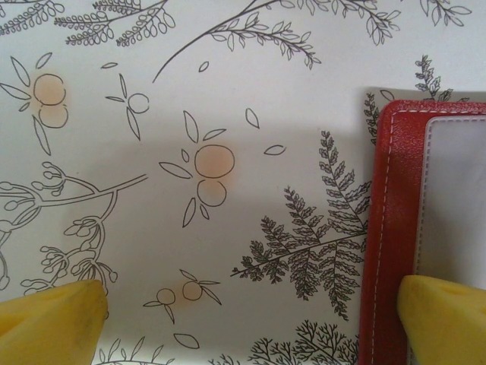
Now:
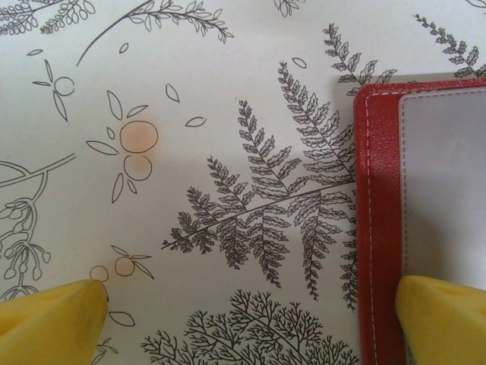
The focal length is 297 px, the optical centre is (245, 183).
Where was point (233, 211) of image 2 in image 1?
[306, 243]
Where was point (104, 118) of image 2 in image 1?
[179, 139]
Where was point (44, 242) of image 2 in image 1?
[111, 261]
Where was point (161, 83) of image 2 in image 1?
[241, 106]
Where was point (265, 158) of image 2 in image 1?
[343, 192]
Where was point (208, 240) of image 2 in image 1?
[279, 270]
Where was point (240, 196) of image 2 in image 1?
[315, 229]
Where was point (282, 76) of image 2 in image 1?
[368, 108]
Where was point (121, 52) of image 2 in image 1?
[200, 70]
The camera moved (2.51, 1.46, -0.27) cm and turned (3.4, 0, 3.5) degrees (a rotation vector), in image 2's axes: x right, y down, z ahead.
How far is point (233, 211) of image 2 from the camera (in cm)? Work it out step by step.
Match in image 1: (306, 243)
Lens distortion: small
With the camera's turn undone = (306, 243) rotated by (-3.4, 0, -3.5) degrees = (311, 258)
Parallax in x = 311 - 233 = 78 px
Pixels from centre = 311 - 245 = 66 px
Depth = (focal length · move right - pixels from centre · move ahead) / parallax = (297 · 2.51 - 66 · (-0.27)) / 78 = (745.47 - (-17.82)) / 78 = 763.29 / 78 = 9.8 cm
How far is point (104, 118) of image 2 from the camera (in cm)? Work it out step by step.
Match in image 1: (179, 139)
Lens distortion: small
With the camera's turn undone = (179, 139) rotated by (-3.4, 0, -3.5) degrees = (177, 161)
Parallax in x = 177 - 104 = 73 px
Pixels from centre = 177 - 245 = -68 px
Depth = (focal length · move right - pixels from centre · move ahead) / parallax = (297 · 2.51 - (-68) · (-0.27)) / 73 = (745.47 - 18.36) / 73 = 727.11 / 73 = 10.0 cm
